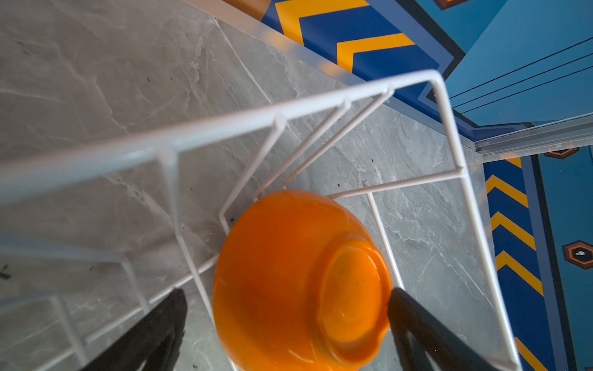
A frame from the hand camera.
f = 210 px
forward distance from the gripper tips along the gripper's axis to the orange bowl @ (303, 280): 6 mm.
